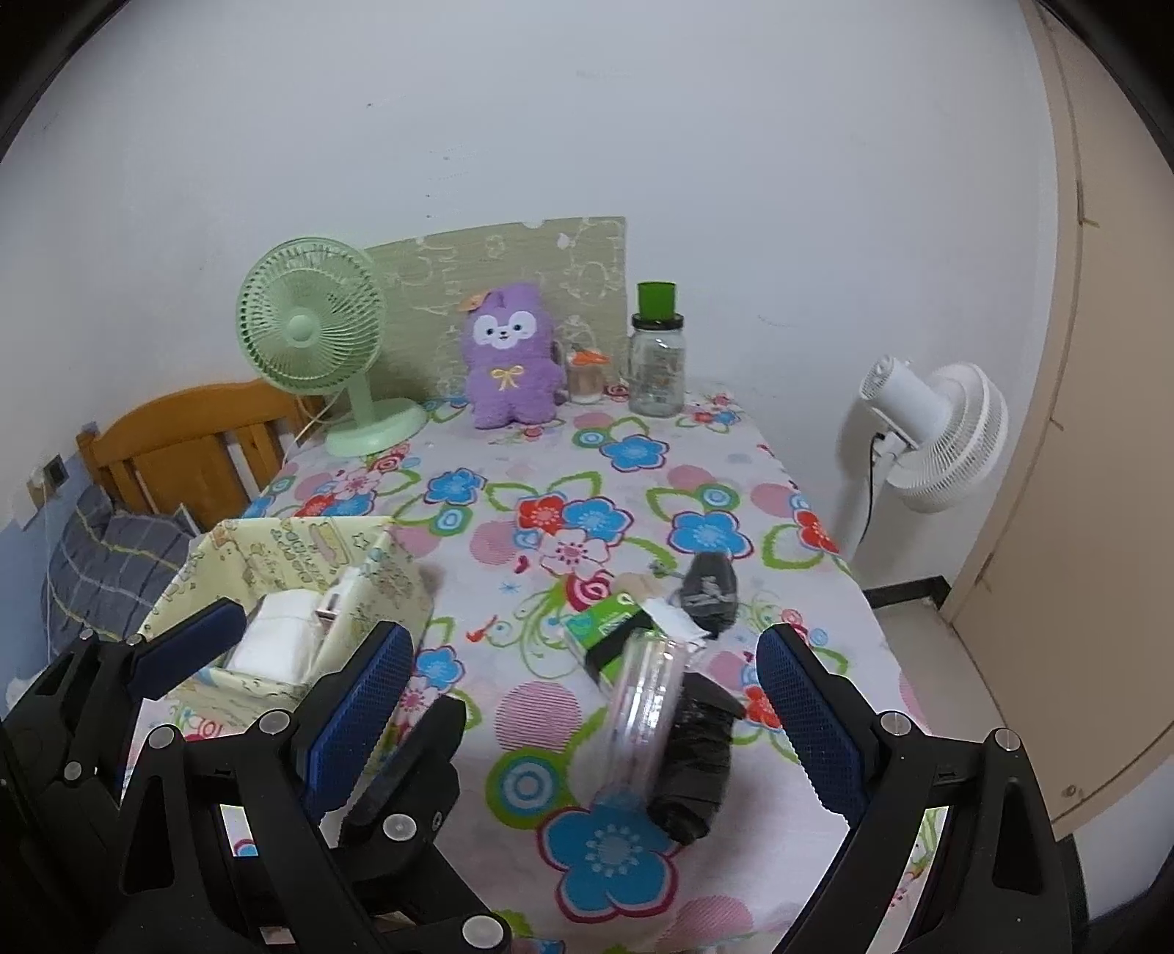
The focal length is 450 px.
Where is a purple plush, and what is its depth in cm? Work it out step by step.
Pixel: (511, 360)
Endpoints: (465, 360), (554, 351)
Size in the image = sqrt((554 - 465)**2 + (360 - 351)**2) = 89 px
True size ~ 13.0 cm
Depth = focal length * true size / size in the image = 450 * 13.0 / 89 = 65.7 cm
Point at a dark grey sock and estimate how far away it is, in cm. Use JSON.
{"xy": [709, 588], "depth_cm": 30.8}
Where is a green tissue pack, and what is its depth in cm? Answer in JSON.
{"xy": [606, 621], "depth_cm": 30.1}
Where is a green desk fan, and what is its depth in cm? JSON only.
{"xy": [312, 327], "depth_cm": 45.0}
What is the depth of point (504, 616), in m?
0.355
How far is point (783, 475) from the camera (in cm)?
50.0
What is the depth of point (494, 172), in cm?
54.1
